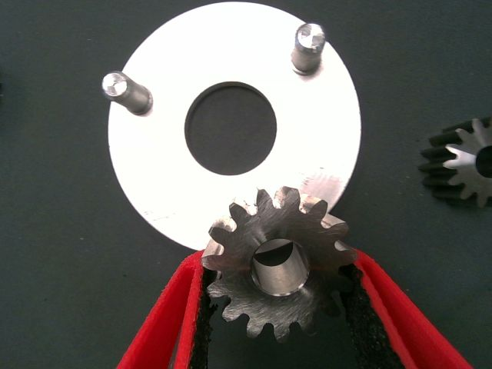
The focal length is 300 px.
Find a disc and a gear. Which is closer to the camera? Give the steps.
Disc: at (216, 44), depth ≈ 16.0 cm
Gear: at (279, 294), depth ≈ 7.9 cm
Depths: 7.9 < 16.0
Closer: gear
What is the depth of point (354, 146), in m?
0.154
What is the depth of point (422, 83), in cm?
15.7
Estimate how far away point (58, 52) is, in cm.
17.1
